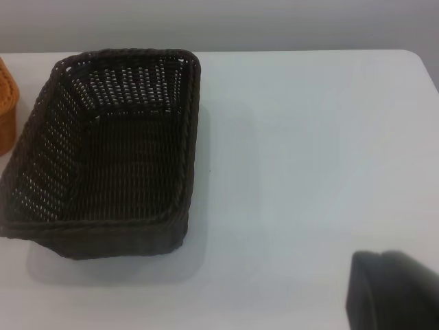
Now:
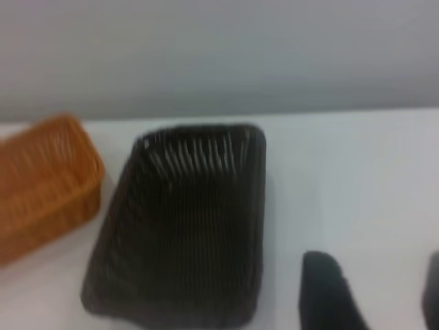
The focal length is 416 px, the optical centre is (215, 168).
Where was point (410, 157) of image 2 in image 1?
[344, 90]
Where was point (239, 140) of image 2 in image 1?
[172, 67]
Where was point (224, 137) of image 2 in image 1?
[156, 64]
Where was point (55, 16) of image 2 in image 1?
out of view
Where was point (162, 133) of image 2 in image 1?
[86, 57]
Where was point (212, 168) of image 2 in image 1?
[143, 99]
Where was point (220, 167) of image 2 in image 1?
[152, 97]
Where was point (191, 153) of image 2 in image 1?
[120, 82]
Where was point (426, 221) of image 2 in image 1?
[357, 148]
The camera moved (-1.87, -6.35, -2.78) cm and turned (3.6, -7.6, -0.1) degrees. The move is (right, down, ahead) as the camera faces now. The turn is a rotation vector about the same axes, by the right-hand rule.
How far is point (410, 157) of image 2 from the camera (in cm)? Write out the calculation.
In image 1: (344, 90)
Lens distortion: small
Without the rotation = (344, 90) rotated by (-3.6, 7.6, 0.1) degrees = (406, 114)
Parallax in y = 114 - 157 = -43 px
Pixels from centre = 114 - 168 = -54 px
Depth = (focal length * move down - pixels from centre * move ahead) / parallax = (416 * (-6.35) - (-54) * (-2.78)) / (-43) = (-2641.6 - 150.12) / (-43) = -2791.72 / (-43) = 64.9 cm
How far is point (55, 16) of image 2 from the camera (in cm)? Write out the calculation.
In image 1: out of view, so can't triangulate
Depth: about 71.5 cm
